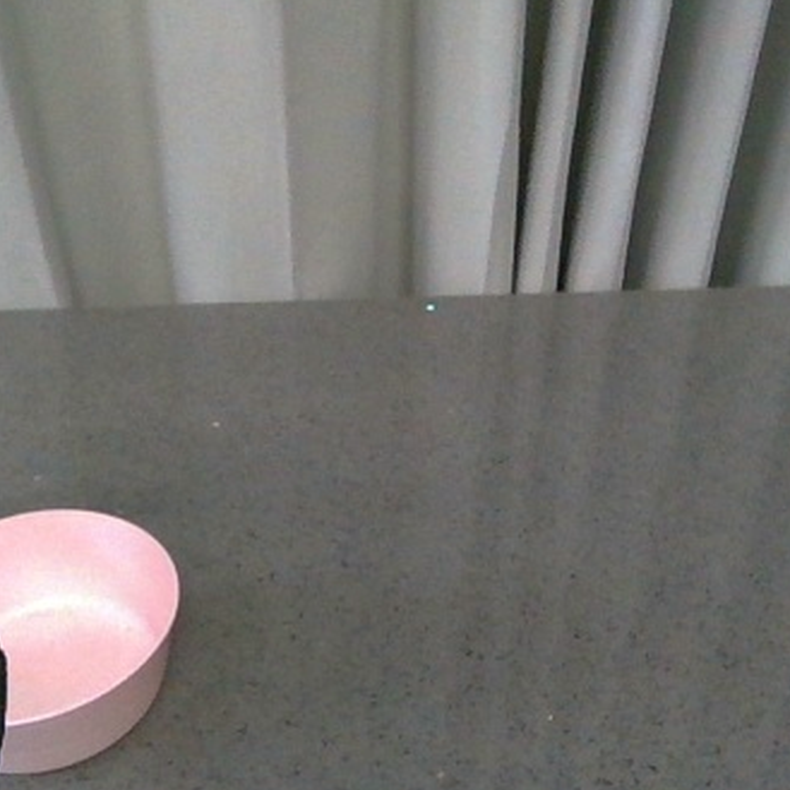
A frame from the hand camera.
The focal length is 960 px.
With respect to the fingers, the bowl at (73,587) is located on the left.
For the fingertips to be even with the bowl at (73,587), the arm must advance 27.9 cm.
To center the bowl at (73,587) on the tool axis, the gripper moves 12.6 cm left and 21.4 cm down.
